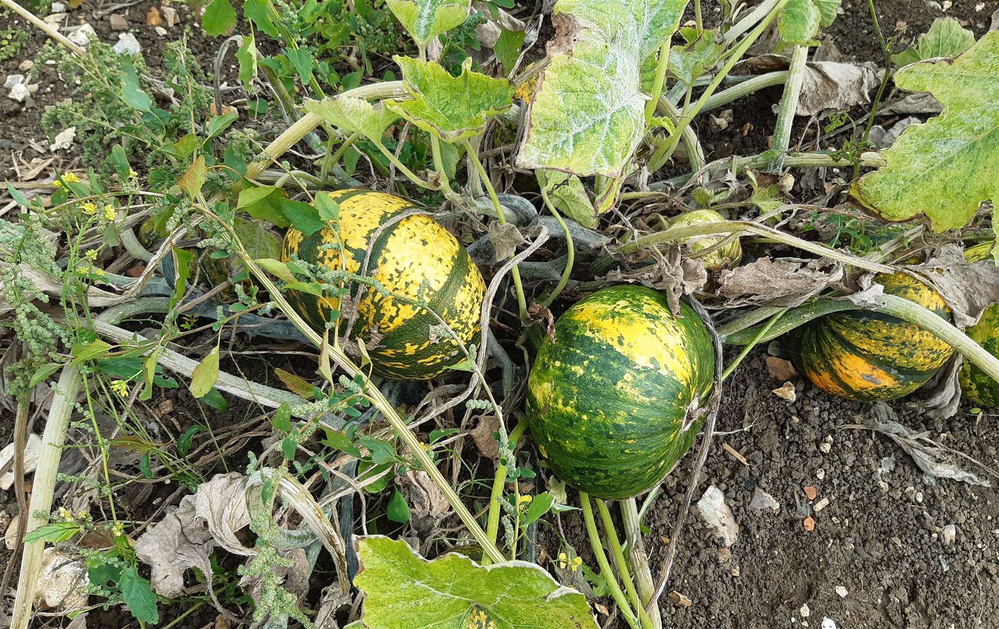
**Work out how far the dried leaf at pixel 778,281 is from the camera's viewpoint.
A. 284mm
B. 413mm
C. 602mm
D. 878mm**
D.

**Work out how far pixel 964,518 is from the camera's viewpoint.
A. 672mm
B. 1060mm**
B.

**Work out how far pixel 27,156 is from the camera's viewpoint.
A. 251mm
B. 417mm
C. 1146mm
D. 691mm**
C.

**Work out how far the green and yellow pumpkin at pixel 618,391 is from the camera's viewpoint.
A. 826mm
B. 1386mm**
A.

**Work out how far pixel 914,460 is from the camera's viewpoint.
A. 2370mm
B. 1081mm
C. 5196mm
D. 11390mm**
B.

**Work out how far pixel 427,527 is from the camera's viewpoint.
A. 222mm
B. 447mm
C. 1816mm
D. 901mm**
D.

